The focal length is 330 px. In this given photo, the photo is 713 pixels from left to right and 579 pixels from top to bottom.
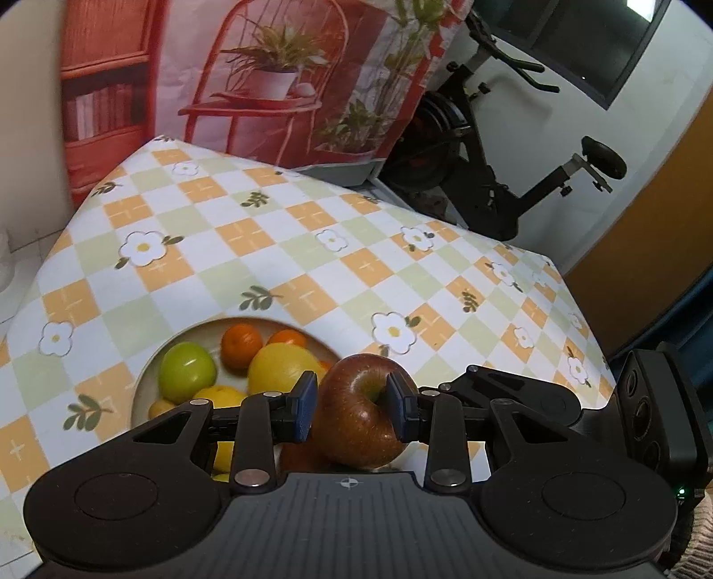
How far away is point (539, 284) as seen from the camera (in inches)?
23.65

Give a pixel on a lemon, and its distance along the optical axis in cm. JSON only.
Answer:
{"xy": [285, 369], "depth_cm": 21.9}

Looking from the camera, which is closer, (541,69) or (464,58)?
(541,69)

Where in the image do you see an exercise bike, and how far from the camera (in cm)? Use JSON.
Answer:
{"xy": [490, 177], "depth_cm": 110.9}

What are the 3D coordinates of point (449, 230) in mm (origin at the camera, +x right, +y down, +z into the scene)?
(184, -131, 588)

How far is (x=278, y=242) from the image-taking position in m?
0.399

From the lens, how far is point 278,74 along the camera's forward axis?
710mm

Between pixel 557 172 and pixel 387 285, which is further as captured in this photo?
pixel 557 172

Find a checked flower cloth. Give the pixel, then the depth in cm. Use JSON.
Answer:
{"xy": [356, 267], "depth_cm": 42.1}

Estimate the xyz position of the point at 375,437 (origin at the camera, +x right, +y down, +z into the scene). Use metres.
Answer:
(0.012, 0.065, 0.150)

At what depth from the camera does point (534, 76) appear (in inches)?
43.05

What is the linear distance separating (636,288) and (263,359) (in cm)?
105.6

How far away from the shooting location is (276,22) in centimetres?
56.8

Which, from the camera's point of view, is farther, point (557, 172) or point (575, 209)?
point (575, 209)

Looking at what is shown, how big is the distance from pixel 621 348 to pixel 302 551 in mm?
1178

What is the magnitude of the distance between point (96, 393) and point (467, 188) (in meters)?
1.431

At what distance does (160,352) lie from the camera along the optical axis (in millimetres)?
232

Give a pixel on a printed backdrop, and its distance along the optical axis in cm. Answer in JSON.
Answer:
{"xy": [267, 89], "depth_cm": 72.8}

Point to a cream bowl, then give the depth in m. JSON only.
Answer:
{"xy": [142, 387], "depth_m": 0.212}

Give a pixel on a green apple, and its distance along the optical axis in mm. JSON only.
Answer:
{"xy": [187, 372], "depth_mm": 215}

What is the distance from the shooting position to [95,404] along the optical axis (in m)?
0.204

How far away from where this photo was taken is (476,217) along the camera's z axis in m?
1.358

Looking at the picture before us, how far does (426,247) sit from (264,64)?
0.617m
